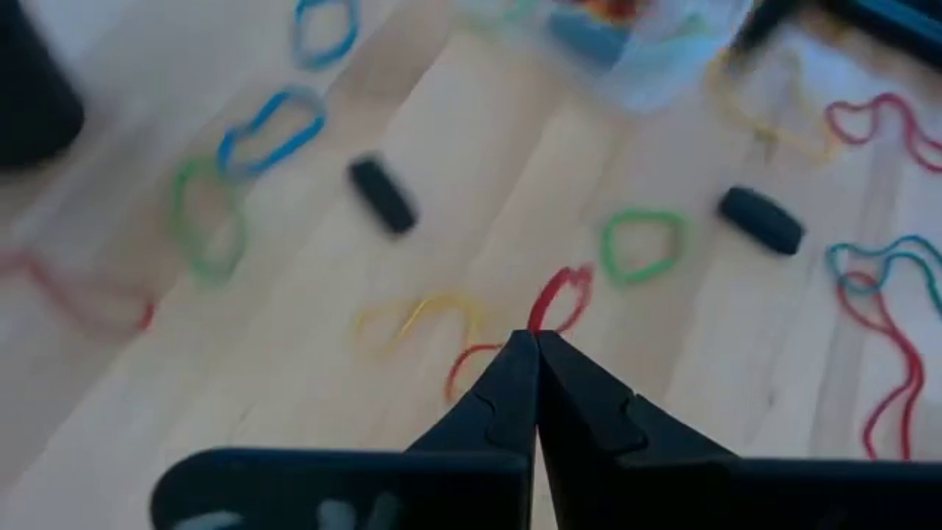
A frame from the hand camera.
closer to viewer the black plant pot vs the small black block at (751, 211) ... the black plant pot
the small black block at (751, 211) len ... 6cm
